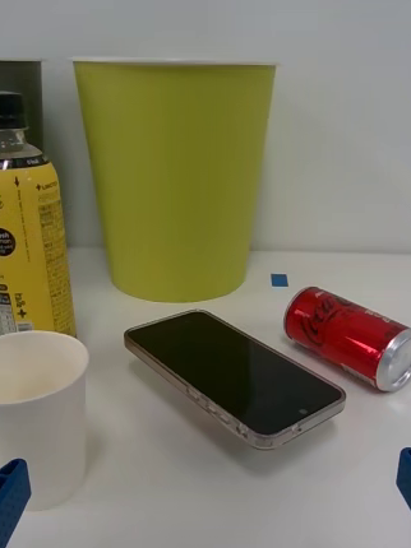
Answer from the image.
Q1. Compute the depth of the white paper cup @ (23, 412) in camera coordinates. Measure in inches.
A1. around 9.2 in

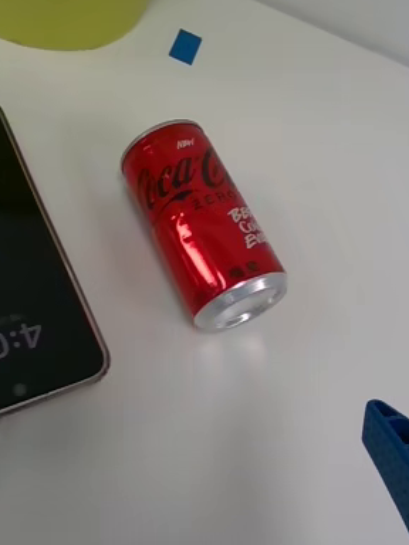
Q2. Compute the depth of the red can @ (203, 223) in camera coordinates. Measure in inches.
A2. around 10.7 in

